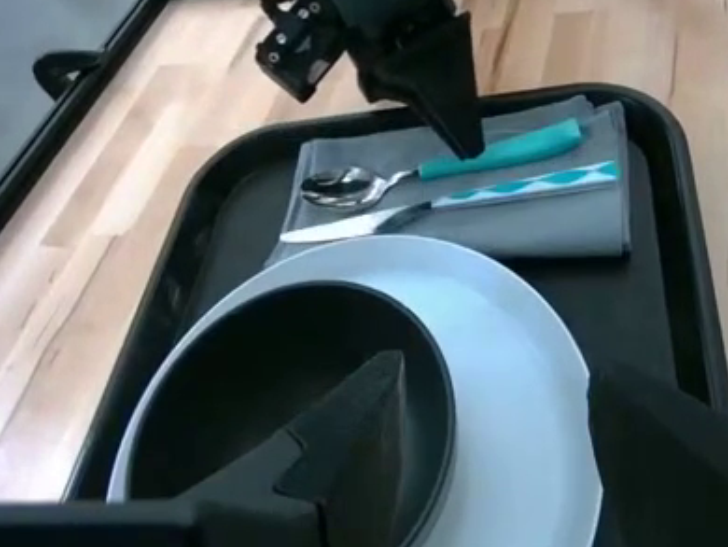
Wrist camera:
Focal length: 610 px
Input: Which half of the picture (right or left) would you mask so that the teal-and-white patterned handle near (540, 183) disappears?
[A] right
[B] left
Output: A
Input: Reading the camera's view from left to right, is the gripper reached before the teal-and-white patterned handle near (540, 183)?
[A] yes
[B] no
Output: A
